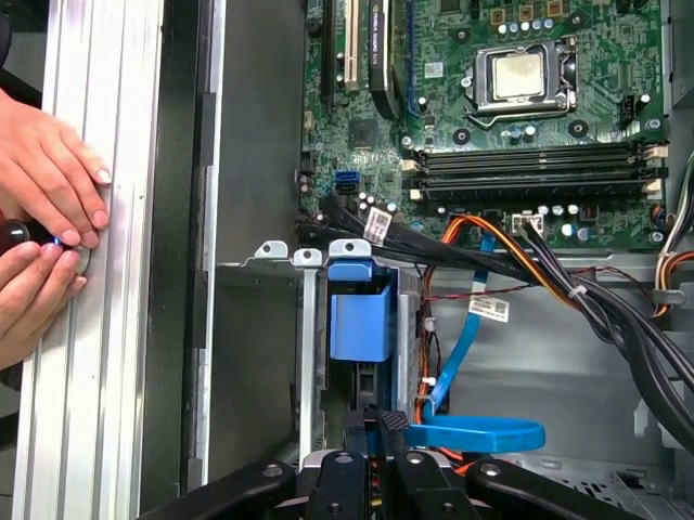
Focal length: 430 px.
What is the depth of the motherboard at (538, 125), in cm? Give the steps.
True size ≈ 24.9 cm
Endpoints: (303, 125), (666, 125)
Apparent size = 666 − 303 = 363 px
Distance from the camera = focal length × true size / apparent size = 430 × 24.9 / 363 = 29.5 cm
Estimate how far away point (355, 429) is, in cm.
13.6
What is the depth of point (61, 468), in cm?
40.3
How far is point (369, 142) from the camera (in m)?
0.325
